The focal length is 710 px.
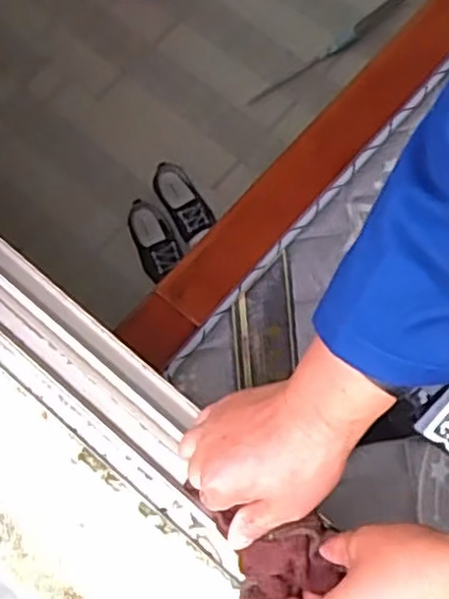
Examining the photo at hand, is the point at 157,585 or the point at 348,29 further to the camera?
the point at 348,29

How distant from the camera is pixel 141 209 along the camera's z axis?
1.590 meters

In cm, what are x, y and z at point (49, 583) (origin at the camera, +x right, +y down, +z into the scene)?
(-11.5, 18.8, 44.4)

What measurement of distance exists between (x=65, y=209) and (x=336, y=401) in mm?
1346

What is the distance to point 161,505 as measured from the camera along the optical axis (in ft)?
1.526

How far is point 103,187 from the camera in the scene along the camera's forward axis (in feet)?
5.404

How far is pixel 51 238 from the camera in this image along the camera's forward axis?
1.576 m

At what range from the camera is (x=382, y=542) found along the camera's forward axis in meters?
0.358

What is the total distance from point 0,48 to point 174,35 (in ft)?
1.384

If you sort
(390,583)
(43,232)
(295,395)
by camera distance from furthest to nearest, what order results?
1. (43,232)
2. (295,395)
3. (390,583)

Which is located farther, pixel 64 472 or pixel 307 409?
pixel 64 472

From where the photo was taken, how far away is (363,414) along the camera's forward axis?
1.196 feet

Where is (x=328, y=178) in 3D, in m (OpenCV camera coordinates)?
(0.158, -0.184, 1.166)

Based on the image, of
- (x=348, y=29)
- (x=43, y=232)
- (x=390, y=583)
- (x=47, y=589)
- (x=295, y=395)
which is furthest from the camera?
(x=348, y=29)

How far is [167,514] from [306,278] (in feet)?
2.261

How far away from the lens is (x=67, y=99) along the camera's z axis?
1741 mm

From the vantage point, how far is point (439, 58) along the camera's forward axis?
1241 mm

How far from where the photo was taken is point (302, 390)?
1.240ft

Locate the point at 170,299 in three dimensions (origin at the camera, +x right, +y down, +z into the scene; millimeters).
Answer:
(-81, 2, 1069)

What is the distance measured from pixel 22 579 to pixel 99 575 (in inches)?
2.06

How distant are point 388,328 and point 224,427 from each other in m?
0.116

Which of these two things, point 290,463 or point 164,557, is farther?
point 164,557

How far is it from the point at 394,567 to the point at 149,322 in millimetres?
725
